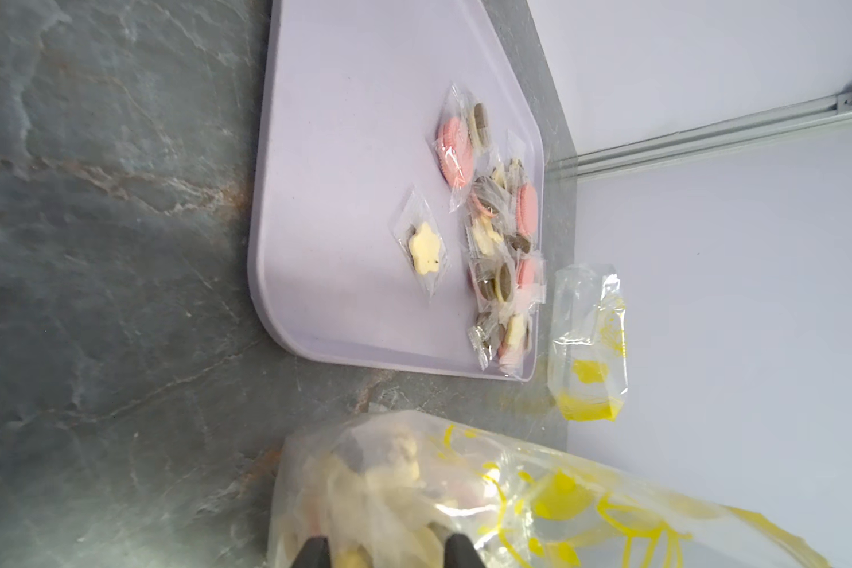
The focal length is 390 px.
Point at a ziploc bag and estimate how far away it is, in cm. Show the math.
Pixel: (587, 360)
Edges: (587, 265), (587, 420)
Size in pixels = 420 − 265 = 155 px
True size ≈ 19.6 cm
Depth = focal length × true size / size in pixels = 390 × 19.6 / 155 = 49.3 cm
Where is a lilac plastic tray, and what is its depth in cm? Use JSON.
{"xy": [365, 63], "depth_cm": 20.0}
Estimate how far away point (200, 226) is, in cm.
13.5
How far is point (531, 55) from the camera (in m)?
0.46
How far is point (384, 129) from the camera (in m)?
0.21
